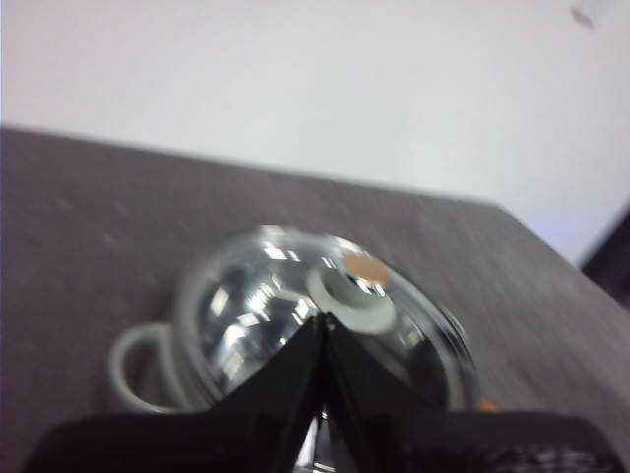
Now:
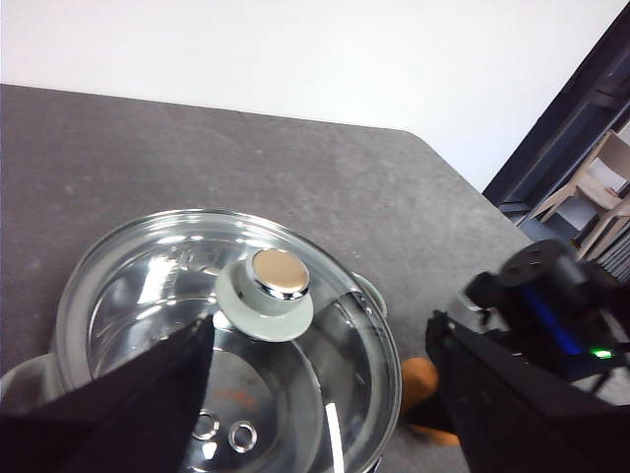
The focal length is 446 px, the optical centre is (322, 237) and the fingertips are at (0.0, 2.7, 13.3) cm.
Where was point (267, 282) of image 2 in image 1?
[354, 274]
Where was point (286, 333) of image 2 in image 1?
[370, 325]
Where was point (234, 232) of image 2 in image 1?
[321, 249]
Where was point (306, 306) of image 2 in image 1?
[387, 305]
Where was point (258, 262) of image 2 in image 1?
[347, 259]
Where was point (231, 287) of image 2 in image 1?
[322, 285]
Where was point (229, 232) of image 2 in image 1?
[317, 249]
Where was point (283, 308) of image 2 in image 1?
[368, 302]
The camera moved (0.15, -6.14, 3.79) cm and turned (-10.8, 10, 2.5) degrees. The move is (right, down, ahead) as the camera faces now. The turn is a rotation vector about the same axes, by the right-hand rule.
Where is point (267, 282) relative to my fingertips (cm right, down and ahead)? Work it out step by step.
In image 1: (354, 274)
Lens distortion: small
Corrected for the turn = (354, 274) rotated by (10.8, -10, -2.5) degrees = (275, 190)
Shift in y = 190 - 282 = -92 px
Pixels from centre = 190 - 237 = -47 px
Depth = (focal length * move down - pixels from centre * move ahead) / shift = (446 * (-6.14) - (-47) * 3.79) / (-92) = (-2738.44 - (-178.13)) / (-92) = -2560.31 / (-92) = 27.8 cm
Right of the camera = (x - centre x) * depth / focal length = (267 - 322) * 27.8 / 446 = -3.4 cm
Down from the camera = (y - centre y) * depth / focal length = (282 - 237) * 27.8 / 446 = 2.8 cm
From the fingertips = (right, down, depth) - fingertips = (-3.4, 2.8, 27.8) - (0.0, 2.7, 13.3) = (-3.4, 0.1, 14.5) cm
Between the fingers? no
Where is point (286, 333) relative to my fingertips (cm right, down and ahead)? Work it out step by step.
In image 1: (370, 325)
Lens distortion: small
Corrected for the turn = (370, 325) rotated by (10.8, -10, -2.5) degrees = (293, 239)
Shift in y = 239 - 333 = -94 px
Pixels from centre = 239 - 237 = 2 px
Depth = (focal length * move down - pixels from centre * move ahead) / shift = (446 * (-6.14) - 2 * 3.79) / (-94) = (-2738.44 - 7.58) / (-94) = -2746.02 / (-94) = 29.2 cm
Right of the camera = (x - centre x) * depth / focal length = (286 - 322) * 29.2 / 446 = -2.4 cm
Down from the camera = (y - centre y) * depth / focal length = (333 - 237) * 29.2 / 446 = 6.3 cm
From the fingertips = (right, down, depth) - fingertips = (-2.4, 6.3, 29.2) - (0.0, 2.7, 13.3) = (-2.4, 3.6, 15.9) cm
Between the fingers? no
